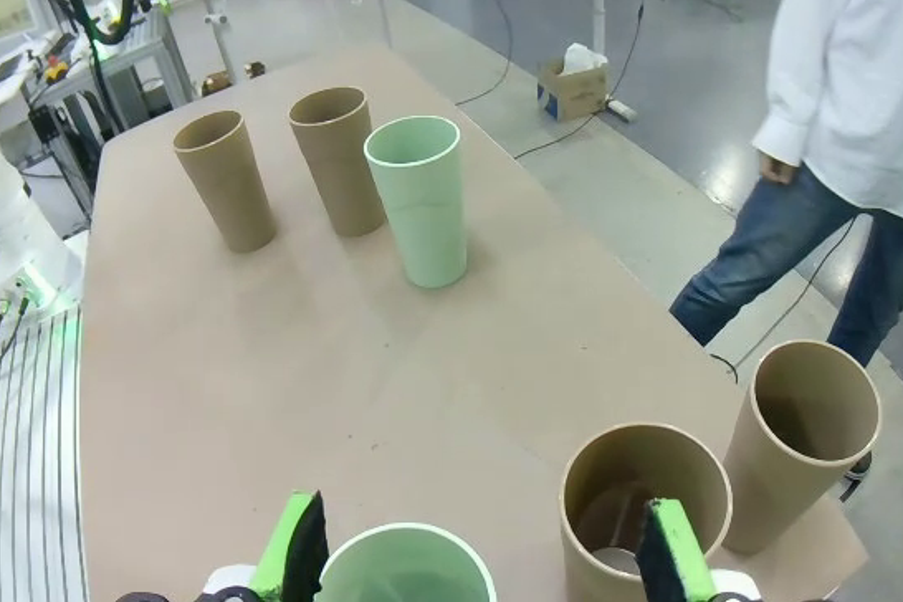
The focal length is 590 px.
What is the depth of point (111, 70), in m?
1.990
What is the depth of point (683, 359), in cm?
51.3
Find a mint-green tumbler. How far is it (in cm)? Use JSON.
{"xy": [435, 227], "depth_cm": 55.6}
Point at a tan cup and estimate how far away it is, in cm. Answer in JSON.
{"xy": [811, 415], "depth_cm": 33.8}
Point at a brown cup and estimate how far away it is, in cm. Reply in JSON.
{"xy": [359, 210], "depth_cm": 67.0}
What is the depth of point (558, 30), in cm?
323.0
